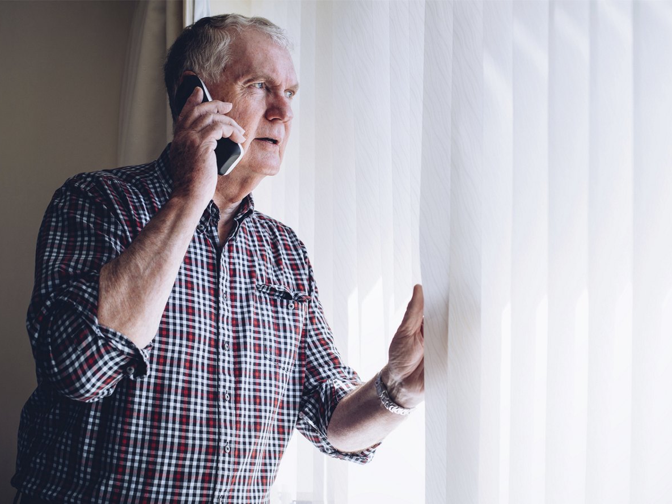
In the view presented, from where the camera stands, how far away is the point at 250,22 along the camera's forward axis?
128 cm

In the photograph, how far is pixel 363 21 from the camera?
45.1 inches

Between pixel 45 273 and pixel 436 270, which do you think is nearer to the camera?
pixel 436 270

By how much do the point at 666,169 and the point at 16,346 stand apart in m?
2.05

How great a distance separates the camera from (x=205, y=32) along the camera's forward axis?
1.29 meters

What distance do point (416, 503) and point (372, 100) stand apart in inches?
29.7

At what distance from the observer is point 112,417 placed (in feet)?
3.45

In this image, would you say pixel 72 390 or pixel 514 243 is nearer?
pixel 514 243

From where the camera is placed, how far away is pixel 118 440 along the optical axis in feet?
3.40

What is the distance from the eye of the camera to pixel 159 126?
1.90 meters

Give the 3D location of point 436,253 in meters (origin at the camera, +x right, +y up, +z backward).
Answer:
(0.15, 0.00, -0.85)

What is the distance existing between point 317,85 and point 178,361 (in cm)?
71

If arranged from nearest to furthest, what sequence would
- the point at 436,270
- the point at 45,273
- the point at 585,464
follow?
the point at 585,464 < the point at 436,270 < the point at 45,273

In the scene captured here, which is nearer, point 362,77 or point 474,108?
point 474,108

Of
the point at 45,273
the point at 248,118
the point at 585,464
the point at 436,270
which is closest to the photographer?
the point at 585,464

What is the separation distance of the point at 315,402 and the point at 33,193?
4.63ft

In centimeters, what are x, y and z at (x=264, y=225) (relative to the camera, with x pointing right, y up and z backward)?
(-17, 6, -137)

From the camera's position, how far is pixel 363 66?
1.14 meters

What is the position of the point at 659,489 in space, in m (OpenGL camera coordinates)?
(0.36, -0.26, -0.64)

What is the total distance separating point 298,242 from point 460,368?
67 centimetres

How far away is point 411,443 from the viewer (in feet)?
3.64

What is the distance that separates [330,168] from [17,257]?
1.32 meters

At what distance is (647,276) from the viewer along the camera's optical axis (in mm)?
666
